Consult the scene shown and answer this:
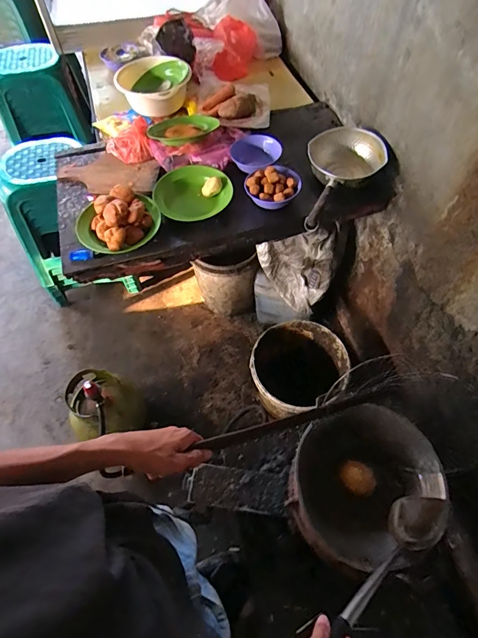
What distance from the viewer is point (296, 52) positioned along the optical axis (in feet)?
4.811

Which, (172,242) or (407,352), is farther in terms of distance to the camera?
(407,352)

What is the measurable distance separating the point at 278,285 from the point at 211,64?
892mm

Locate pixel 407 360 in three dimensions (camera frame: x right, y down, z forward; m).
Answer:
(0.521, 0.128, 1.183)

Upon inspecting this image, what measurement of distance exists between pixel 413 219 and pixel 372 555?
2.638 ft

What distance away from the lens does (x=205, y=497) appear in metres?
0.845

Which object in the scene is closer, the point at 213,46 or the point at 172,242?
the point at 172,242

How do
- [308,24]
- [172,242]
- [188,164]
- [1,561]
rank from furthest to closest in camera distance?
[308,24] > [188,164] > [172,242] > [1,561]

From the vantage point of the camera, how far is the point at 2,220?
2123mm

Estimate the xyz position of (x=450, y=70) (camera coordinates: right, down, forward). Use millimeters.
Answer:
(437, -514, 793)

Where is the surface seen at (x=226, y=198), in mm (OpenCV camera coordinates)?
(-34, -336, 1068)

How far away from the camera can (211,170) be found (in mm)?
1107

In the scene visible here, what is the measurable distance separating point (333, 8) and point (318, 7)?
0.105 m

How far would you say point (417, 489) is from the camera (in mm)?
759

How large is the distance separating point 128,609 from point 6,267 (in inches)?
84.39

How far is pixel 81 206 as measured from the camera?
1091 mm

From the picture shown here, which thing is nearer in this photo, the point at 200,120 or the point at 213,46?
the point at 200,120

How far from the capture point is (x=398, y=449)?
79.1cm

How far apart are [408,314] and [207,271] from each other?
29.24 inches

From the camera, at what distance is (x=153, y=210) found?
1.045 m

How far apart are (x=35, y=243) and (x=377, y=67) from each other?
1.332 metres

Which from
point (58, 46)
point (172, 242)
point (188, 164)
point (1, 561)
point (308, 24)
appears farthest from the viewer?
point (58, 46)

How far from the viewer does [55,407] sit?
1579 millimetres
